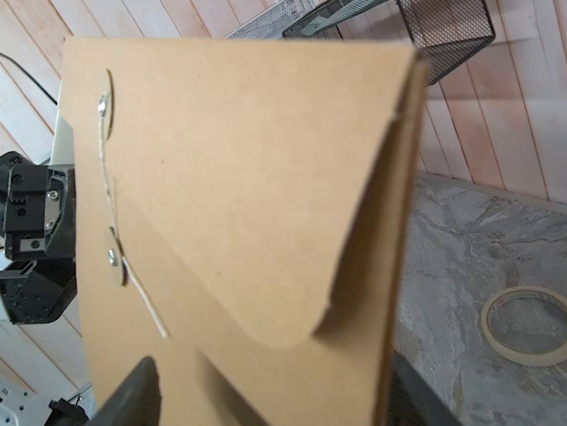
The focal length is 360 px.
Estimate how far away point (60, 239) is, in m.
0.266
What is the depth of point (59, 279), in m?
0.344
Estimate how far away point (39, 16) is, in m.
0.702
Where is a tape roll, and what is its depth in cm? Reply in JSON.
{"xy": [530, 358], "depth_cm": 36.7}
